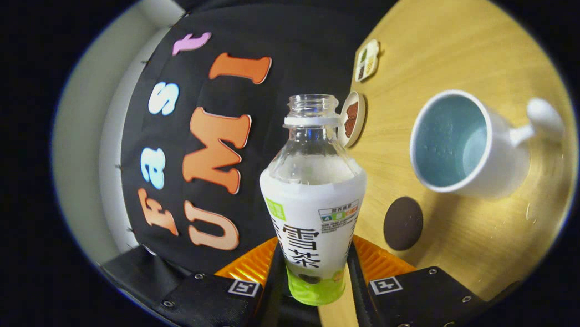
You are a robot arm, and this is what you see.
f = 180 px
> Depth to the dark round coaster seen at <403, 223>, please. Measure in m. Round it. Just the number.
0.18
> What's farther from the viewpoint: the spot at <297, 84> or the spot at <366, 60>?
spot at <297, 84>
> distance from camera to the black booth cloth seen at <299, 26>, in m? Round it. Just the number.
0.63
> Between the spot at <377, 35> and the spot at <186, 59>, what's closest to the camera?
spot at <377, 35>
